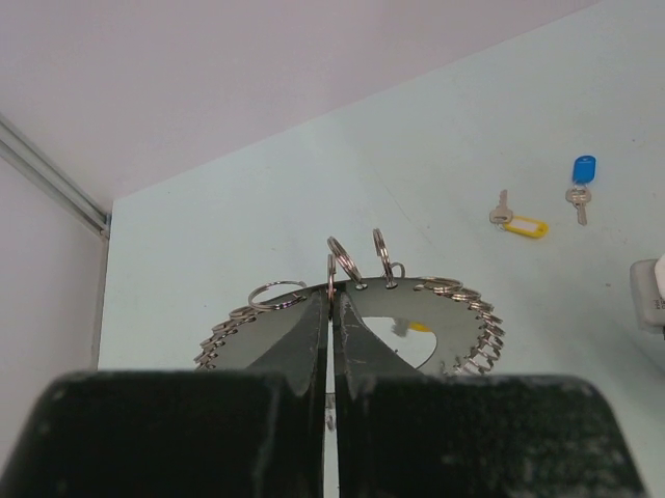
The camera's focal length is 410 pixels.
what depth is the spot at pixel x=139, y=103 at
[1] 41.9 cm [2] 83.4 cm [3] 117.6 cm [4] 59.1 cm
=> 4
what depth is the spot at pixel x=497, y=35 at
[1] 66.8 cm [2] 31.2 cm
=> 1
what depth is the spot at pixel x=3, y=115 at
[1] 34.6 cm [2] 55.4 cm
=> 2
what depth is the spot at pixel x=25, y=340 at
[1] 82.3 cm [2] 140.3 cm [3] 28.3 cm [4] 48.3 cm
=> 4
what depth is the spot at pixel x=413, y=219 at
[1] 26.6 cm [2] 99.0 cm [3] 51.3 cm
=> 3
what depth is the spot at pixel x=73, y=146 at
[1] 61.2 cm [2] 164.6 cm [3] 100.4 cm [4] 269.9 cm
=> 1
